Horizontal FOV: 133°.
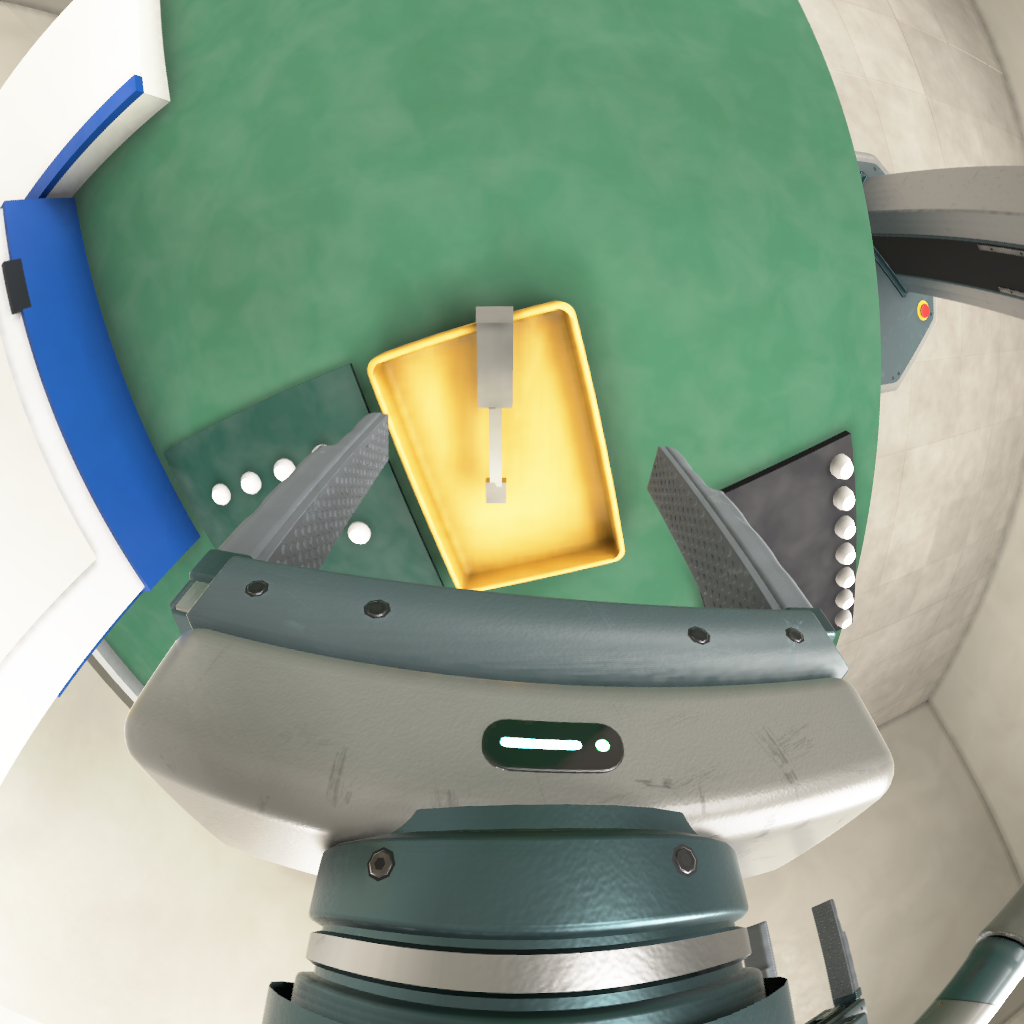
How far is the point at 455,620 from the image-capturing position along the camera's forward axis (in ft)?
0.238

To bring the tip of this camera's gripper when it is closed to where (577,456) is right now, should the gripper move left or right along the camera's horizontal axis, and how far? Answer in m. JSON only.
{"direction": "right", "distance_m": 0.044}

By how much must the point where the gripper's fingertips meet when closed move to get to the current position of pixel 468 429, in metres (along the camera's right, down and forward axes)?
(-0.037, -0.031, 0.107)

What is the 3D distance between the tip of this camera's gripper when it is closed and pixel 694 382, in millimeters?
170

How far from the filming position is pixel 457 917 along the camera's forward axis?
2.8cm

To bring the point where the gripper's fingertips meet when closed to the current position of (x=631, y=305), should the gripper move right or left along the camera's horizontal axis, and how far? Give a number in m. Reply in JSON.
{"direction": "right", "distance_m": 0.077}

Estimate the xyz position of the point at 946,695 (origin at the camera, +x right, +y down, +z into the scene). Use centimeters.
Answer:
(279.6, 118.1, 165.2)

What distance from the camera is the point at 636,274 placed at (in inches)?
10.22

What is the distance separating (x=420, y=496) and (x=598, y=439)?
132 millimetres

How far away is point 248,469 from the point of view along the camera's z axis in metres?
0.330

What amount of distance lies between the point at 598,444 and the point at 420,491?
0.130 metres

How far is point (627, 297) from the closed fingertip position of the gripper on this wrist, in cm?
15.1

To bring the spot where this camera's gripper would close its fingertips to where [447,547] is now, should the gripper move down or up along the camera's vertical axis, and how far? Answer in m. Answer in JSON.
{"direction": "down", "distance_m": 0.057}

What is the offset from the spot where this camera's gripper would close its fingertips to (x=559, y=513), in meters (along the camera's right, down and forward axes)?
(0.033, 0.030, 0.140)

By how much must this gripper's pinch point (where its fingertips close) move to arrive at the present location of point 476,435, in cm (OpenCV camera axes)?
(-3.1, -2.7, 10.9)

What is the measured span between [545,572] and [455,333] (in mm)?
193

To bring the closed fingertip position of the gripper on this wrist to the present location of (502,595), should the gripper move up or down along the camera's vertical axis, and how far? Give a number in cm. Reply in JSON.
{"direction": "down", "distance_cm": 4.4}

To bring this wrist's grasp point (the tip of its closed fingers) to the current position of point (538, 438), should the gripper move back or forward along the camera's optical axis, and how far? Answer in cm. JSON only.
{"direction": "forward", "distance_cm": 11.0}

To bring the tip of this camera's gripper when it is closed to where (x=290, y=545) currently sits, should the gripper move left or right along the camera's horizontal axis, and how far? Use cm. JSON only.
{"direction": "left", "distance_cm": 6.5}

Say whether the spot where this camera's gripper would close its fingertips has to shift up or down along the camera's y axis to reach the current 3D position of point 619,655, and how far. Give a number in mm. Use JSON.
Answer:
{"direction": "down", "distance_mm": 53}
